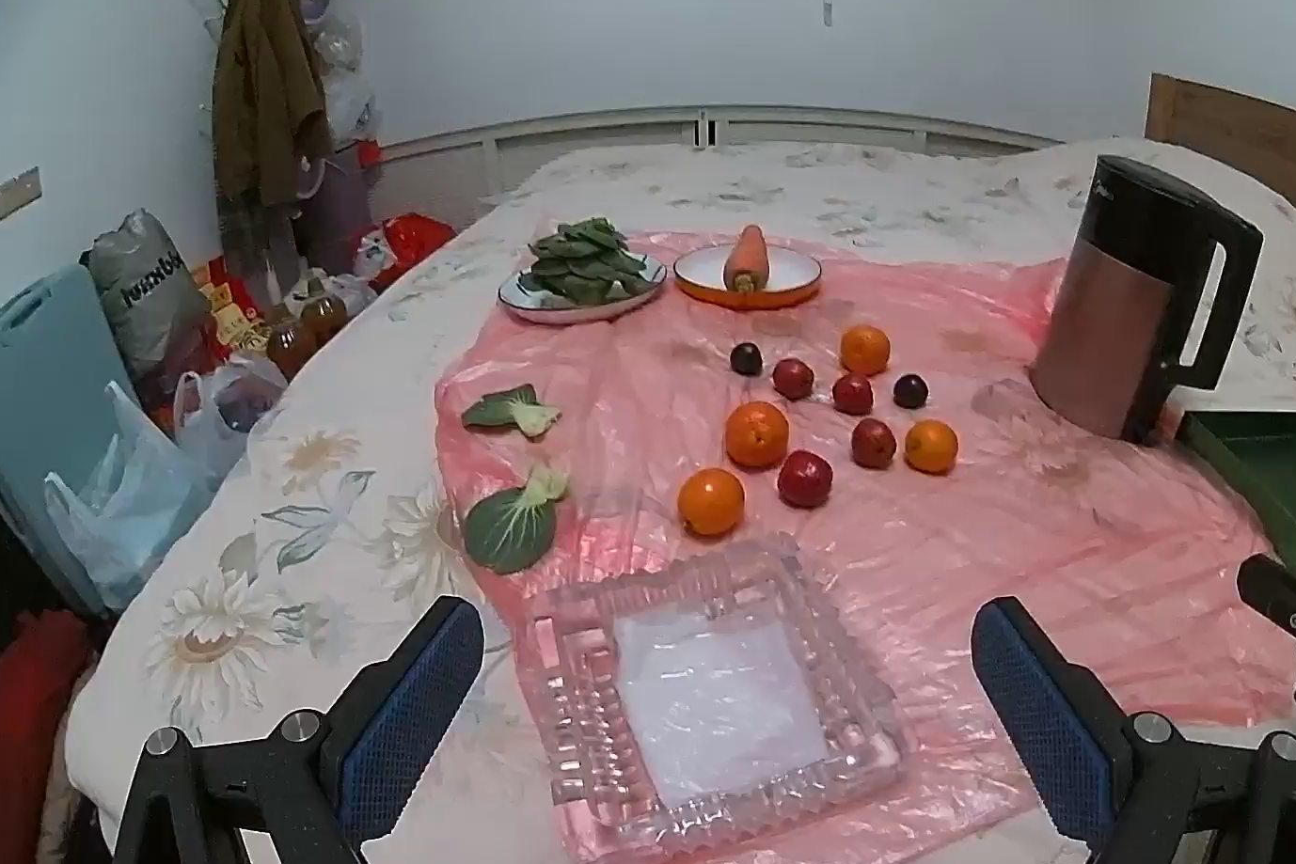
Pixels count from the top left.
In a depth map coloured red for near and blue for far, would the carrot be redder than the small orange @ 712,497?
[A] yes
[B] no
[B] no
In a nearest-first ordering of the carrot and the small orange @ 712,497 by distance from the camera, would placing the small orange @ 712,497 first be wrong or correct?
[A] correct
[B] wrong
[A] correct
